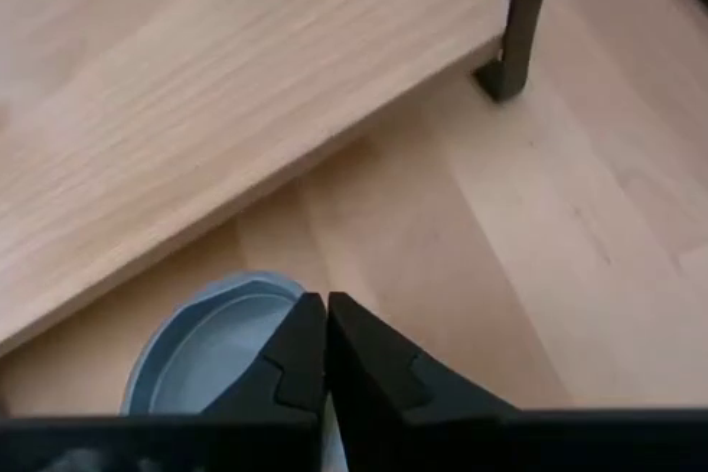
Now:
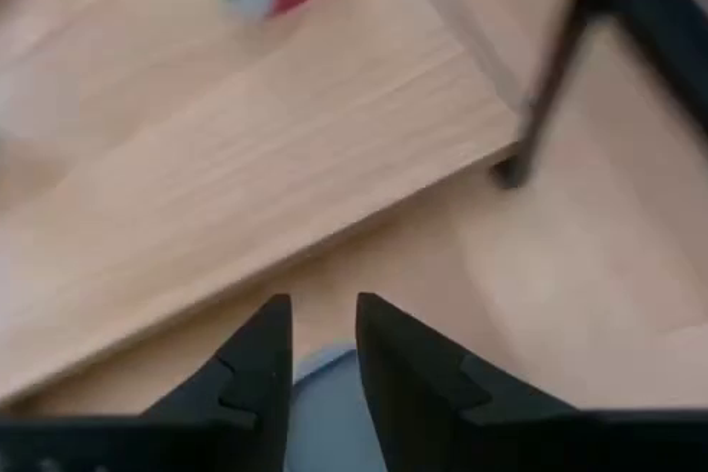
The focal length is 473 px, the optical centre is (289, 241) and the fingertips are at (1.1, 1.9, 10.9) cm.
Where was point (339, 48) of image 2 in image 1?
out of view
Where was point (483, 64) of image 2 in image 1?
out of view
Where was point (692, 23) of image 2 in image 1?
out of view
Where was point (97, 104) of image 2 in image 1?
[34, 43]
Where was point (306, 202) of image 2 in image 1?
[264, 124]
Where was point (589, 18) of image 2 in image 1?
out of view
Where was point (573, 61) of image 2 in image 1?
out of view
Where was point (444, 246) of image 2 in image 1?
[430, 169]
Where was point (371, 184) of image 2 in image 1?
[337, 98]
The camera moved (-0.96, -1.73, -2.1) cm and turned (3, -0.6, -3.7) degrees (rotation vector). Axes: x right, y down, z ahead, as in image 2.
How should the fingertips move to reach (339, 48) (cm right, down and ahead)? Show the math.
In image 1: out of view, so can't triangulate
Depth by eye: about 20.4 cm
Right of the camera = (x - centre x) * depth / focal length = (339 - 289) * 20.4 / 473 = 2.2 cm
Down from the camera = (y - centre y) * depth / focal length = (48 - 241) * 20.4 / 473 = -8.3 cm
Offset = (right, down, depth) - fingertips = (2.2, -8.3, 20.4) - (1.1, 1.9, 10.9) = (1.1, -10.2, 9.5) cm
Would the fingertips close on that exact spot? no
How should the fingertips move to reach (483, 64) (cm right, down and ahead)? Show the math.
In image 1: out of view, so can't triangulate
Depth by eye: about 18.0 cm
Right of the camera = (x - centre x) * depth / focal length = (483 - 289) * 18.0 / 473 = 7.4 cm
Down from the camera = (y - centre y) * depth / focal length = (64 - 241) * 18.0 / 473 = -6.7 cm
Offset = (right, down, depth) - fingertips = (7.4, -6.7, 18.0) - (1.1, 1.9, 10.9) = (6.3, -8.6, 7.1) cm
Would the fingertips close on that exact spot? no
